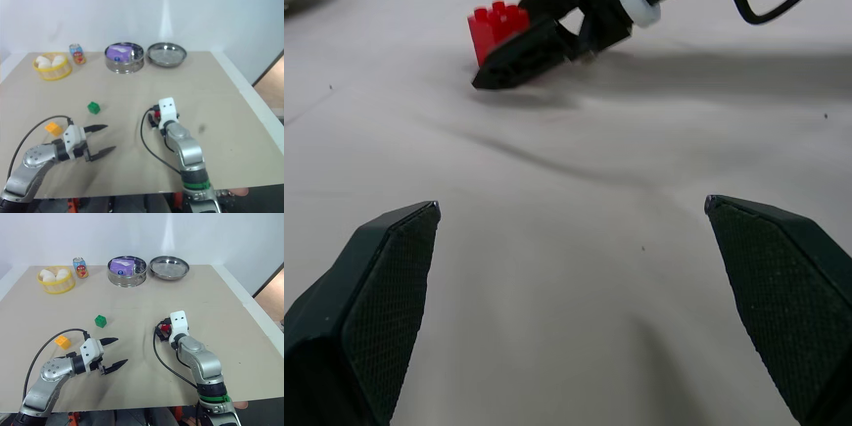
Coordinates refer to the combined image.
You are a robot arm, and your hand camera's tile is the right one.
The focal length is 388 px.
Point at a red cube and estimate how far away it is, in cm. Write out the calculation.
Location: (495, 29)
Endpoints: (473, 41), (516, 5)
Apparent size = √((516 - 473)² + (41 - 5)²) = 56 px
Real size ≈ 3.6 cm
Depth = focal length × real size / apparent size = 388 × 3.6 / 56 = 24.9 cm
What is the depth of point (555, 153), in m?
0.20
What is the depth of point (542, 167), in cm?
19.4
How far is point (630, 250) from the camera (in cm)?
15.0
